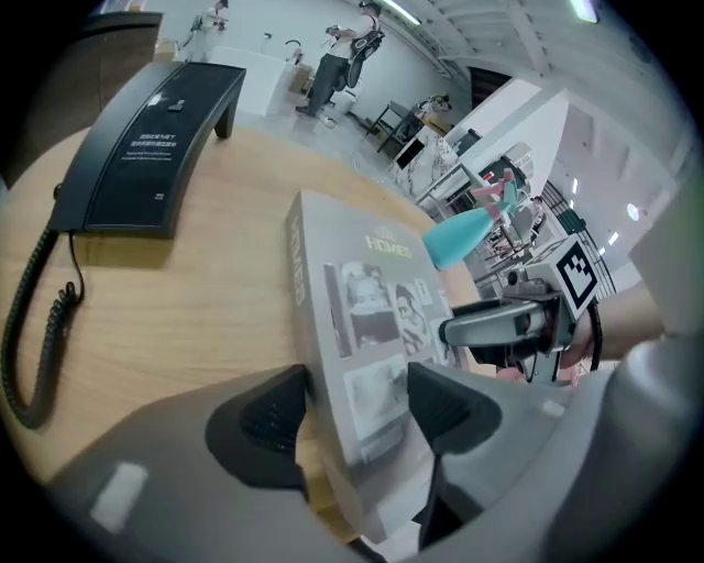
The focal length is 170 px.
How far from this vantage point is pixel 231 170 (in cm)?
13.4

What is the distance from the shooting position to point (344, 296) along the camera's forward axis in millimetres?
105

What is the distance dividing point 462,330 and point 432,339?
1.09 inches

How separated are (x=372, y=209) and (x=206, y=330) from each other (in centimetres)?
26.1

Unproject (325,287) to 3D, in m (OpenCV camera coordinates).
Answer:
(-0.017, 0.003, 0.100)

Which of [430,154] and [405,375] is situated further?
[430,154]

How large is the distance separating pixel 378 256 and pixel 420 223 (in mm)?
280

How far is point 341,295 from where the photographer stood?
104 mm

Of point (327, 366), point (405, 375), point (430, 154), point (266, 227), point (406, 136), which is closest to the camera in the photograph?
point (327, 366)

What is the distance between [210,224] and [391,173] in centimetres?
242.8

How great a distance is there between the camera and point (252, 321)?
9.9 centimetres

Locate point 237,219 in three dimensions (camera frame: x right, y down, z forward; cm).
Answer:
(-10.0, -5.5, 12.0)

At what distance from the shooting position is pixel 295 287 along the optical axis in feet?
0.371

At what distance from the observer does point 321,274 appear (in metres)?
0.103

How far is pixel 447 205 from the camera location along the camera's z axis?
6.121ft

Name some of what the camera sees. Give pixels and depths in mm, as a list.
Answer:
- book (364,308): 109 mm

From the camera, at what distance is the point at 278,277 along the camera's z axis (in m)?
0.123

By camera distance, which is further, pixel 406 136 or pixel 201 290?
pixel 406 136
